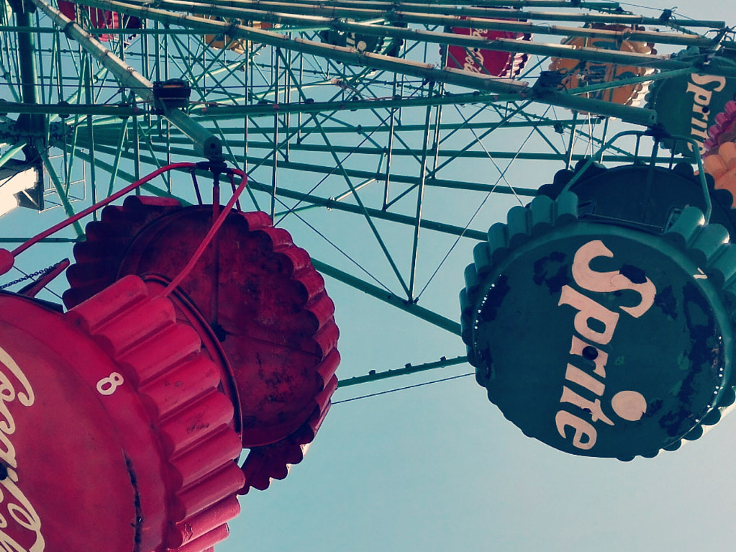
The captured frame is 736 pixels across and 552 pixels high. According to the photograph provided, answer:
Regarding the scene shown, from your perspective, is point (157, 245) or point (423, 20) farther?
point (423, 20)

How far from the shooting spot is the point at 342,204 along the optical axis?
19051mm

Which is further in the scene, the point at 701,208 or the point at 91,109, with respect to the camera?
the point at 701,208

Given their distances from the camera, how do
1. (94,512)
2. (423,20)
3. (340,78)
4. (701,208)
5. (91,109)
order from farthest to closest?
(340,78) → (423,20) → (701,208) → (91,109) → (94,512)

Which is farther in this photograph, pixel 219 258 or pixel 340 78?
pixel 340 78

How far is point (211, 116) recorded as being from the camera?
14.6m

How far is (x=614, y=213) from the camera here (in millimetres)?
13365

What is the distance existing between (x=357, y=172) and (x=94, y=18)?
60.3 ft

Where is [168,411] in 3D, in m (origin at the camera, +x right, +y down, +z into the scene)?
(-2.02, 1.37, 7.97)

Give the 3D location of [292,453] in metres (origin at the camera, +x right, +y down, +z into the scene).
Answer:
(-1.13, 2.65, 11.79)

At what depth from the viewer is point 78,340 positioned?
7.94m

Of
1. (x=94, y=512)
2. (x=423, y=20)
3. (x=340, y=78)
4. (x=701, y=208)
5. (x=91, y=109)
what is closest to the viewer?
(x=94, y=512)

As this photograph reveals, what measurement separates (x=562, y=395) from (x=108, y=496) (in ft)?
21.7

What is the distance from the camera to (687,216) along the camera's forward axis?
10642mm

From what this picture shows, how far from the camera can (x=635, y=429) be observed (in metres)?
11.4

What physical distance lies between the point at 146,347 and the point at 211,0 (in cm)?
1747

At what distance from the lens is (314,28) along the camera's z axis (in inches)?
780

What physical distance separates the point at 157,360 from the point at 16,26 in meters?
21.7

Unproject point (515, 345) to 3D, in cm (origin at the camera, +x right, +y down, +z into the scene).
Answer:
(212, 101, 1177)

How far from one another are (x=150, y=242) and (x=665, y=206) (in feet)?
26.4

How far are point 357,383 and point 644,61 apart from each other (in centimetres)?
744

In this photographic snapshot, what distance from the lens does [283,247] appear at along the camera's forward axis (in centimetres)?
1132

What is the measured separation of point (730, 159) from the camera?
16922mm
